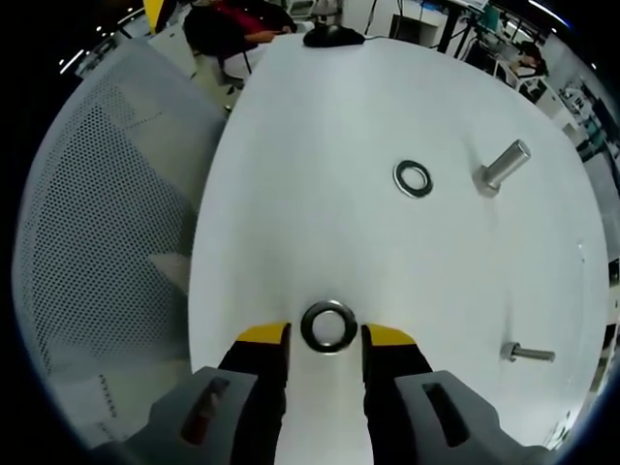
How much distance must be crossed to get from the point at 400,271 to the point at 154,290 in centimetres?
18.4

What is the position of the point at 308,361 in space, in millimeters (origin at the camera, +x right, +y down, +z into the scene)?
(-6, 79, 113)

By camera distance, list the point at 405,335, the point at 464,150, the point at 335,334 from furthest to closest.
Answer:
the point at 464,150
the point at 335,334
the point at 405,335

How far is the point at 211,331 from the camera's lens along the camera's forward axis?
11.8cm

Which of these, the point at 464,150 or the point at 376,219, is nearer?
the point at 376,219

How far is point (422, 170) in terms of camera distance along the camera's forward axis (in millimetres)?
150

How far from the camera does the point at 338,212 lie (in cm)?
14.1

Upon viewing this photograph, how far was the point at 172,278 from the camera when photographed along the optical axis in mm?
134

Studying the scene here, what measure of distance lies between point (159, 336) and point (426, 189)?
25.1 centimetres

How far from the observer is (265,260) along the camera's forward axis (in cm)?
13.2

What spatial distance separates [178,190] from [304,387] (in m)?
0.18

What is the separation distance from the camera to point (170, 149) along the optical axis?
0.13 metres

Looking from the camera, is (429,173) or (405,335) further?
(429,173)

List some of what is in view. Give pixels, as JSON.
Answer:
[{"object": "grey mesh chair", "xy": [108, 242]}, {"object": "thin small bolt", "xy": [527, 355]}, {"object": "thick large bolt", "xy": [502, 166]}]

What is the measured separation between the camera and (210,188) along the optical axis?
15.0 centimetres

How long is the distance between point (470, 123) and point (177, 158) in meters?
0.33

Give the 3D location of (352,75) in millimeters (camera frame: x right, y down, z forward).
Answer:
(43, -203, 196)

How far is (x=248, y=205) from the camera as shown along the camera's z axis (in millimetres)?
144
